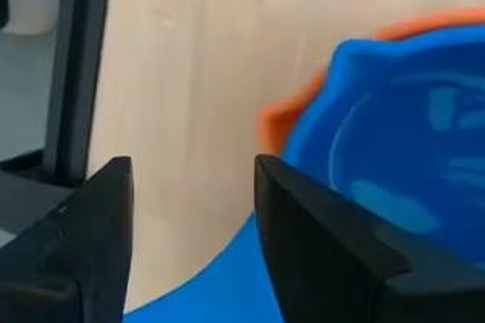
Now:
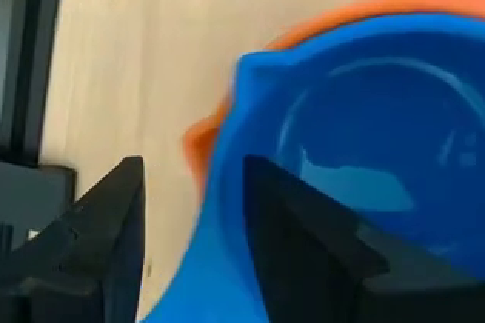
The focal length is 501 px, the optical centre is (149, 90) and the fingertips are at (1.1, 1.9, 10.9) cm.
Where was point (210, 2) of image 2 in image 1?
[257, 20]
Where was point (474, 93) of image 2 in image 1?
out of view
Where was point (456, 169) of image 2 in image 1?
out of view
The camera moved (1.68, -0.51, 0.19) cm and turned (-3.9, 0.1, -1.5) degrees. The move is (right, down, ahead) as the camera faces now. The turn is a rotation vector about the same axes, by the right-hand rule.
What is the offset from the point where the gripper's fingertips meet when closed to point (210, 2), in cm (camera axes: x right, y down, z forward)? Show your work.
Match in image 1: (257, 20)
Lens distortion: small
Without the rotation = (257, 20) rotated by (3.9, -0.1, 1.5) degrees = (260, -12)
Parallax in x = 260 - 210 = 50 px
Pixels from centre = 260 - 149 = 111 px
Depth = (focal length * move right - pixels from centre * move ahead) / parallax = (501 * 1.68 - 111 * 0.19) / 50 = (841.68 - 21.09) / 50 = 820.59 / 50 = 16.4 cm
Right of the camera = (x - centre x) * depth / focal length = (210 - 149) * 16.4 / 501 = 2.0 cm
Down from the camera = (y - centre y) * depth / focal length = (2 - 90) * 16.4 / 501 = -2.9 cm
Offset = (right, down, depth) - fingertips = (2.0, -2.9, 16.4) - (1.1, 1.9, 10.9) = (0.9, -4.8, 5.5) cm
Between the fingers? no
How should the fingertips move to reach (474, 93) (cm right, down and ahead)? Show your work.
Match in image 1: out of view, so can't triangulate
Depth by eye: about 12.3 cm
Right of the camera = (x - centre x) * depth / focal length = (474 - 149) * 12.3 / 501 = 8.0 cm
Down from the camera = (y - centre y) * depth / focal length = (93 - 90) * 12.3 / 501 = 0.1 cm
Offset = (right, down, depth) - fingertips = (8.0, 0.1, 12.3) - (1.1, 1.9, 10.9) = (6.9, -1.8, 1.4) cm
Between the fingers? no
